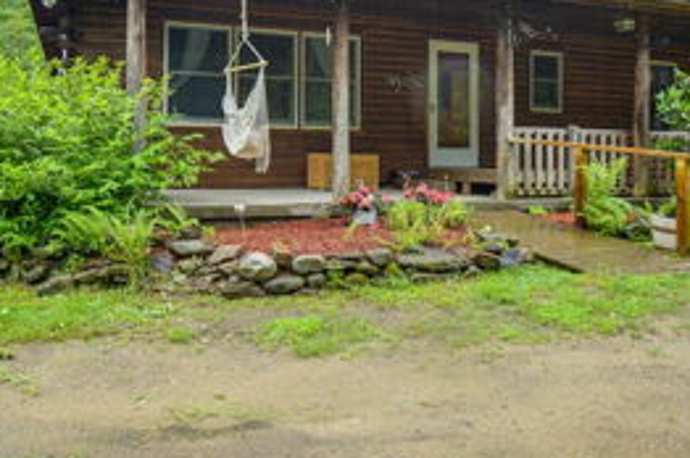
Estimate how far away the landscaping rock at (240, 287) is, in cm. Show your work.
Endpoints: (217, 290), (263, 290)
True size ≈ 38.3 cm
Apparent size = 263 − 217 = 46 px
Focal length ≈ 630 px
Depth = focal length × true size ÷ apparent size = 630 × 38.3 ÷ 46 = 524.5 cm
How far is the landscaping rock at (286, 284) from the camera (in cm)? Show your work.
Endpoints: (262, 285), (305, 285)
True size ≈ 35.9 cm
Apparent size = 305 − 262 = 43 px
Depth = focal length × true size ÷ apparent size = 630 × 35.9 ÷ 43 = 526.0 cm
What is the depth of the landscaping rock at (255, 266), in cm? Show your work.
Endpoints: (237, 266), (278, 266)
True size ≈ 34.2 cm
Apparent size = 278 − 237 = 41 px
Depth = focal length × true size ÷ apparent size = 630 × 34.2 ÷ 41 = 525.5 cm
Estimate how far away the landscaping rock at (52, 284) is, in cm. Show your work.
Endpoints: (35, 290), (74, 280)
True size ≈ 33.3 cm
Apparent size = √((74 − 35)² + (290 − 280)²) = 40 px
Depth = focal length × true size ÷ apparent size = 630 × 33.3 ÷ 40 = 524.5 cm
